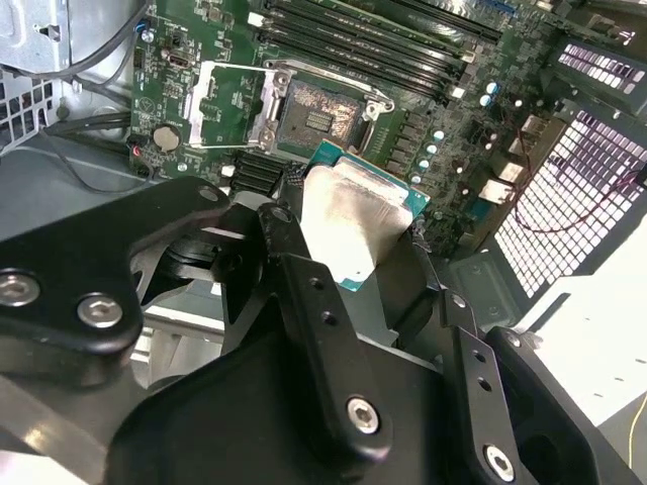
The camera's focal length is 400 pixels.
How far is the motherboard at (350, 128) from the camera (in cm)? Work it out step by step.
True span ≈ 31.4 cm
Opposite edges: (132, 128), (536, 128)
Apparent span = 536 - 132 = 404 px
Distance from the camera = focal length * true span / apparent span = 400 * 31.4 / 404 = 31.1 cm
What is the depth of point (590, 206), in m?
0.24
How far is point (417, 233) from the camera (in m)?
0.14
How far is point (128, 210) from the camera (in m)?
0.08
